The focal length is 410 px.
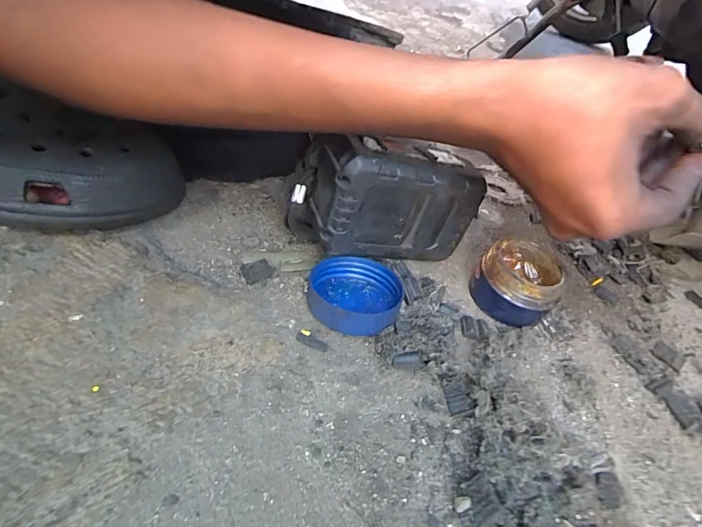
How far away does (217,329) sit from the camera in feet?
0.773

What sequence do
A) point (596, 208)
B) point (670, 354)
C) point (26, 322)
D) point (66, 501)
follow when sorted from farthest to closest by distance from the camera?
point (670, 354) > point (26, 322) > point (596, 208) > point (66, 501)

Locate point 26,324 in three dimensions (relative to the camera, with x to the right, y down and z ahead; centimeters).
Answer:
(-16.7, 3.1, 21.7)

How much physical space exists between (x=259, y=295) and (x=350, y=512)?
0.137m

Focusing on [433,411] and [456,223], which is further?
[456,223]

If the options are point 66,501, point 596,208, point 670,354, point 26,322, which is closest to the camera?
point 66,501

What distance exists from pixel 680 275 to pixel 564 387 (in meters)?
0.203

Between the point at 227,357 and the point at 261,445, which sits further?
the point at 227,357

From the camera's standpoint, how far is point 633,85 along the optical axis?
17.4cm

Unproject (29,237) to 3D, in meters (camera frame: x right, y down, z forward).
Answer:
(-0.201, -0.016, 0.263)

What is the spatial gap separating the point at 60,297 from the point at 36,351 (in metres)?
0.036

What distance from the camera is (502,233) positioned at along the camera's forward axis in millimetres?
377

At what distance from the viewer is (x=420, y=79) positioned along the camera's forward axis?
0.185 meters

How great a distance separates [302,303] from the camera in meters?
0.266

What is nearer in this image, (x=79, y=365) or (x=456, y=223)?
(x=79, y=365)

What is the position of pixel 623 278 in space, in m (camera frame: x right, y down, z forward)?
(0.241, 0.013, 0.352)

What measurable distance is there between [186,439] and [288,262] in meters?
0.142

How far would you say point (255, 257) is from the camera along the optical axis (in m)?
0.307

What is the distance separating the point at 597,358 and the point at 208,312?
263 mm

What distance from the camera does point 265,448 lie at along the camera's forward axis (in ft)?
0.636

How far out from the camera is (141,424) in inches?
7.47

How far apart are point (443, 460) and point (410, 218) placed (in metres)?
0.149

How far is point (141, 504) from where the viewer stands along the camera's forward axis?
16.8 centimetres
